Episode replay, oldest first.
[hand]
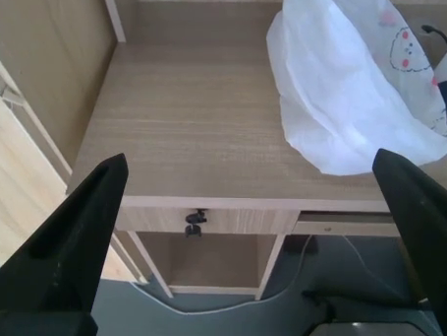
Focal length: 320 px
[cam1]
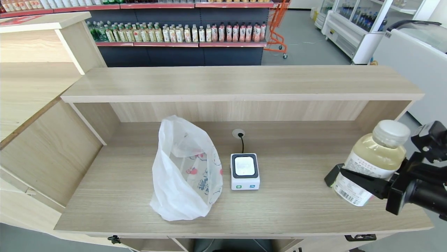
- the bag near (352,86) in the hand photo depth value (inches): 15.5
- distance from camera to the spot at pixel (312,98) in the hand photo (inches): 16.7
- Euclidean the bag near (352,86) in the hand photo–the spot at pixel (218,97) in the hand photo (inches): 8.1
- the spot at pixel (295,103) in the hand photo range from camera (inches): 18.2
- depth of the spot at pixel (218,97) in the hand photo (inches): 20.6
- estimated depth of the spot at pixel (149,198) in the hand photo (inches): 16.4
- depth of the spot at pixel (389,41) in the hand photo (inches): 20.8
